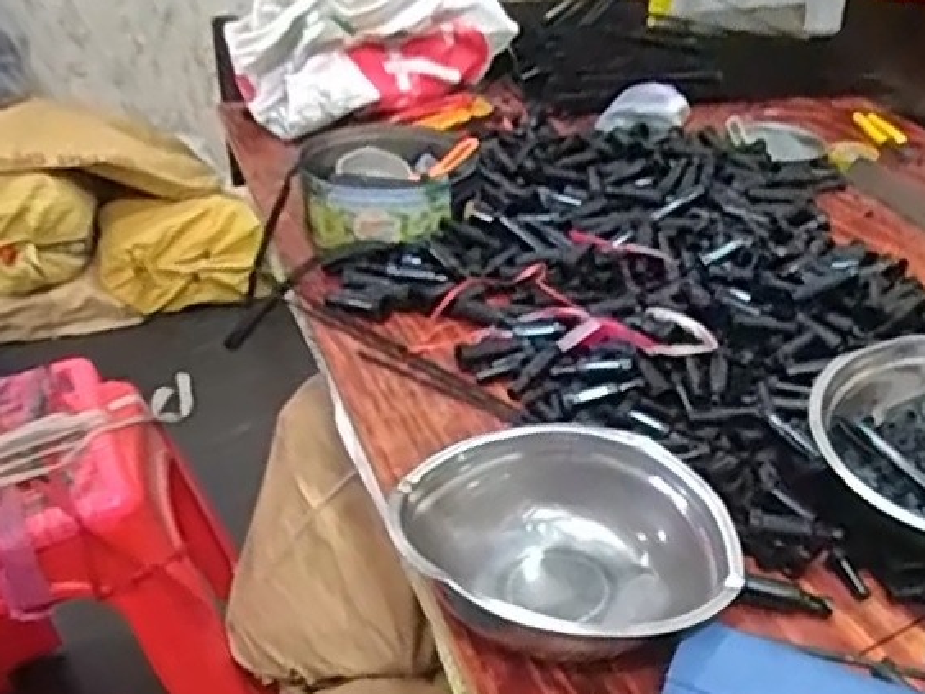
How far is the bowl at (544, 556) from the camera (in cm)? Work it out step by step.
Opposite edges: (391, 540), (739, 540)
Real span: about 22.2 cm
Span in pixels = 739 - 391 = 348 px
Focal length: about 1020 px
Distance = focal length * real span / span in pixels = 1020 * 22.2 / 348 = 65.1 cm
